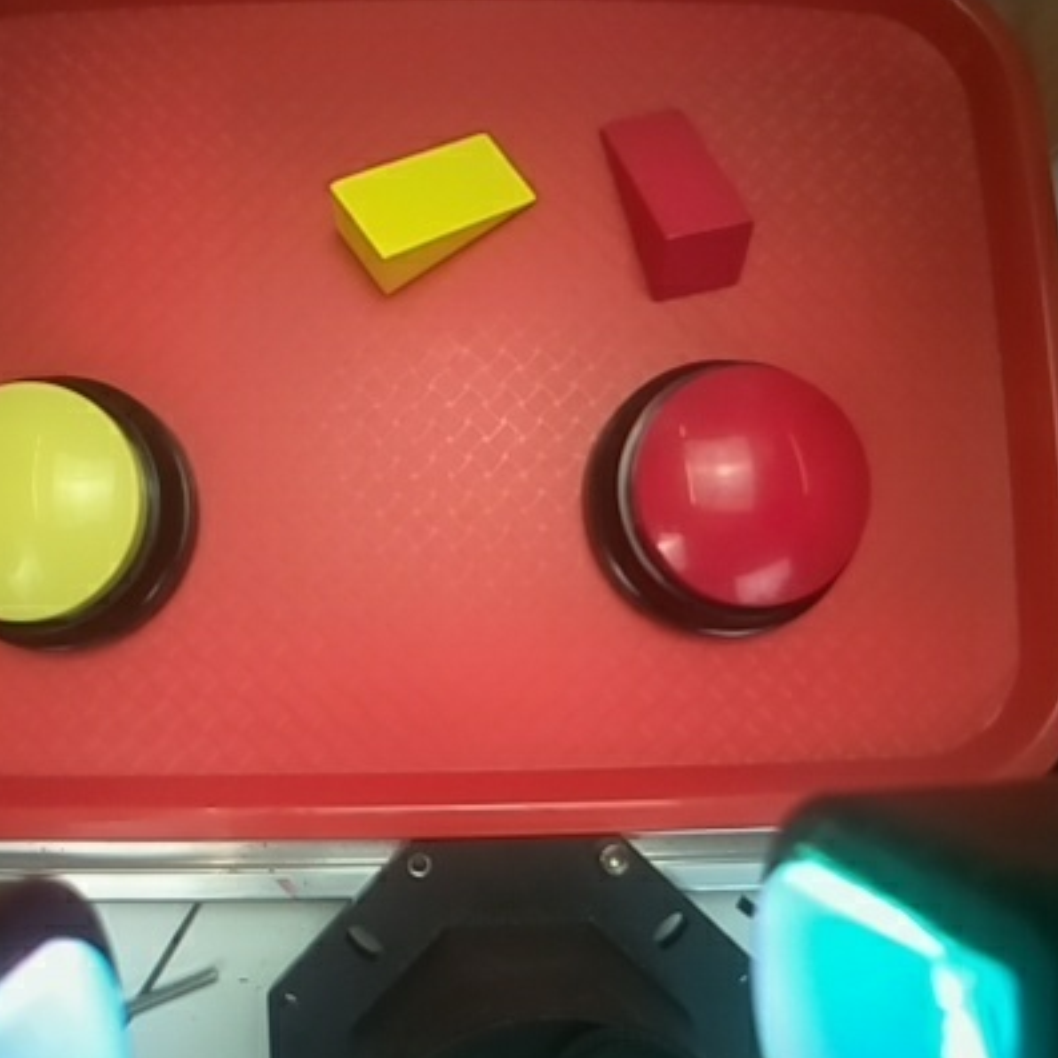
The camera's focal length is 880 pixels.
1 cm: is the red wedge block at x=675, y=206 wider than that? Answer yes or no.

Yes

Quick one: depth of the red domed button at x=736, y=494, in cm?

Around 25.5 cm

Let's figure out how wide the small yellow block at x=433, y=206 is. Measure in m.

Around 0.034 m

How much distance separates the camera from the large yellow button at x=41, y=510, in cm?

Around 25.2 cm

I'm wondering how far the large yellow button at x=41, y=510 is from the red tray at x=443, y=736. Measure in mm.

Around 139 mm

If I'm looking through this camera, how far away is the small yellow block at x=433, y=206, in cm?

Around 27.2 cm

